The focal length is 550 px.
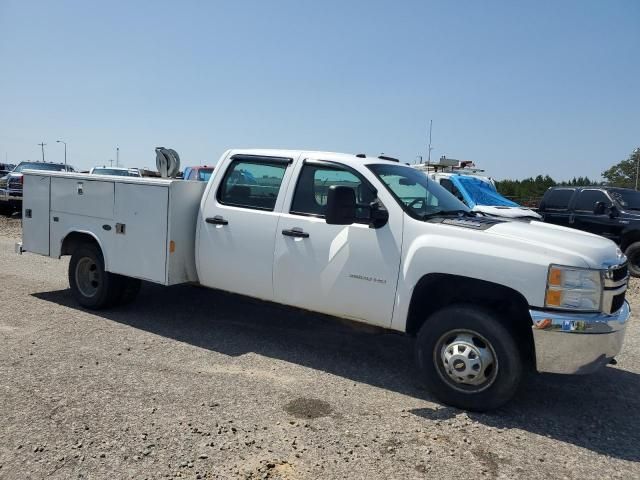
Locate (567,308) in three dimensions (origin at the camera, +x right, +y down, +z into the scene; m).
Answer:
(1.76, 0.49, 3.93)

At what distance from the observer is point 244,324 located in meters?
6.36

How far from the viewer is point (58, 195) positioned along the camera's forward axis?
6.75m

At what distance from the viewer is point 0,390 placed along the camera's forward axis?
4199 millimetres

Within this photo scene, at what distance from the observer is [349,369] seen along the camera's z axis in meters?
5.09

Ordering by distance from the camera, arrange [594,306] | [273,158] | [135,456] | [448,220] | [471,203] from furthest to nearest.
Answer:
[471,203] → [273,158] → [448,220] → [594,306] → [135,456]

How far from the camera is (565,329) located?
12.8ft

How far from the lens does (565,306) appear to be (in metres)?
3.93

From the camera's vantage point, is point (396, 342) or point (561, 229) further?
point (396, 342)

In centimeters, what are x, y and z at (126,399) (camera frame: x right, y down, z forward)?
(-145, 120, 415)

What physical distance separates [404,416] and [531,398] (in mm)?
1256

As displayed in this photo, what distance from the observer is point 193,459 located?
11.0 feet

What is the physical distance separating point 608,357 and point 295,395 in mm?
2366

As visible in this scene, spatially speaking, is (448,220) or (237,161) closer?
(448,220)

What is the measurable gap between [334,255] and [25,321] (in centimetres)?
364

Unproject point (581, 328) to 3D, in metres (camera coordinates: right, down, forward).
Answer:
(1.83, 0.62, 3.88)

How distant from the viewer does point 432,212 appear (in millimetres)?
4871

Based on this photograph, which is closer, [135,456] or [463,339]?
[135,456]

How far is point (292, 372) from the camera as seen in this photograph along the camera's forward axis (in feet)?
16.1

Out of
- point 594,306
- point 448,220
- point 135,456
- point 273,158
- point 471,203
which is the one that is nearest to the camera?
point 135,456

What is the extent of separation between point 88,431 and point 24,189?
4.58 meters

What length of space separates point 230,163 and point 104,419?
2934 millimetres

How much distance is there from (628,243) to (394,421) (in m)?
9.19
